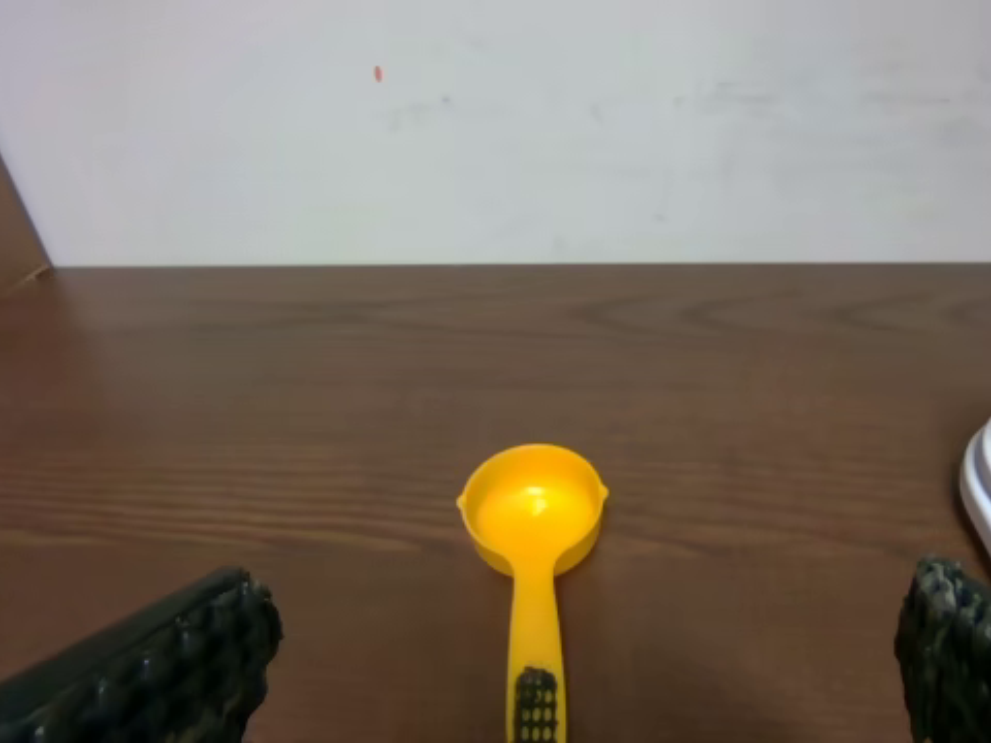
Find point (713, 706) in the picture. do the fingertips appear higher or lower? higher
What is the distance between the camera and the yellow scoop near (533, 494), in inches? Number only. 13.2
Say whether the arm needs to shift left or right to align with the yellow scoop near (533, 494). left
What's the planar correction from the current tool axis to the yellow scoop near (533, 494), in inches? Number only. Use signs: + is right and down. (-1.1, 5.2)
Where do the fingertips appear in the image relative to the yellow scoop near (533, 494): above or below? below
